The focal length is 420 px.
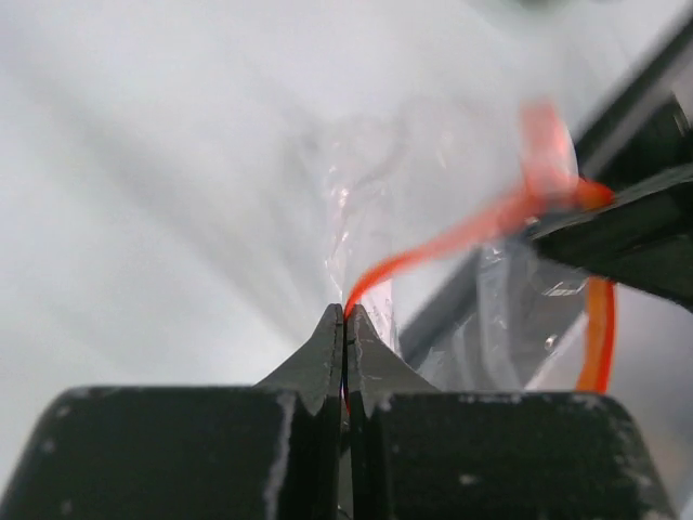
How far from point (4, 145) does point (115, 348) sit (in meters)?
0.168

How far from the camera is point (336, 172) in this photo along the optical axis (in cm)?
38.9

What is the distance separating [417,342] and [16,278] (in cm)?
34.4

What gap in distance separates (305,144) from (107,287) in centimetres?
20.2

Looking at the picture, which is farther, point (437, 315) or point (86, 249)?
point (437, 315)

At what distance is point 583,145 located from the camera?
1.624 ft

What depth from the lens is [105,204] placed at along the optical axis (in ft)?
1.071

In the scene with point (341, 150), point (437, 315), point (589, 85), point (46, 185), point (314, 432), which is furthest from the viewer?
point (589, 85)

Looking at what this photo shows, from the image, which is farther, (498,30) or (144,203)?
(498,30)

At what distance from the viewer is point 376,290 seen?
1.337ft

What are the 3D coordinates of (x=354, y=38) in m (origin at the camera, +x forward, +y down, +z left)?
(0.388, -0.207, -0.004)

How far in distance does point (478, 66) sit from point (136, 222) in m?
0.360

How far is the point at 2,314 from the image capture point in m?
0.307

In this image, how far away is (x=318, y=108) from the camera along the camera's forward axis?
14.99 inches

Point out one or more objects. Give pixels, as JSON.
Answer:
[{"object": "zipper", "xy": [509, 211]}]

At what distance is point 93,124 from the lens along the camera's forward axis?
321mm

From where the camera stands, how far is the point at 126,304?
1.101ft

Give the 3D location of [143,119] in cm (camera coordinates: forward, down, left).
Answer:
(33.2, -11.4, 16.4)
